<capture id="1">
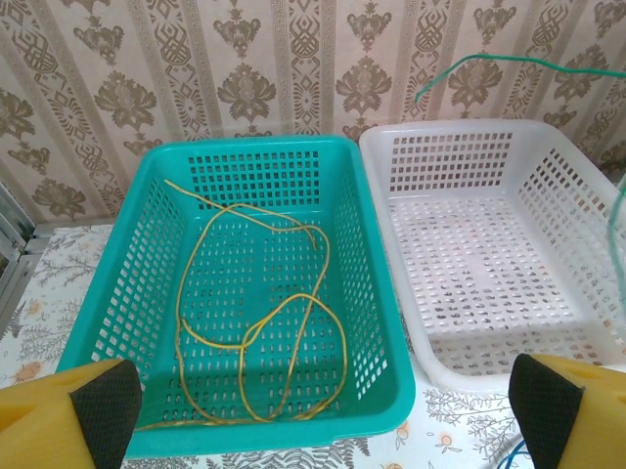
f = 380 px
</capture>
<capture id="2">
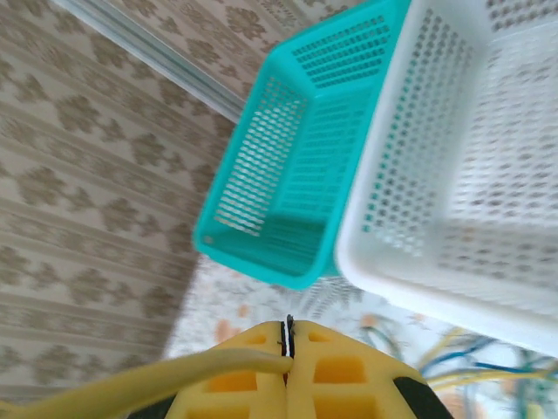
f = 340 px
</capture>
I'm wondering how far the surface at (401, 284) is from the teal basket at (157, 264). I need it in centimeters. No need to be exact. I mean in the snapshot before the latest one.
Around 27 cm, point to point.
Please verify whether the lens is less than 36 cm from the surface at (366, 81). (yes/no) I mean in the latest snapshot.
no
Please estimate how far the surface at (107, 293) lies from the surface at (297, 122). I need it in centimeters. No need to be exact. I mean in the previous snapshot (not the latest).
The distance is about 30 cm.
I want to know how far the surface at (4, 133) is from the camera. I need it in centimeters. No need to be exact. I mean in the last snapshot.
I'd estimate 54 cm.
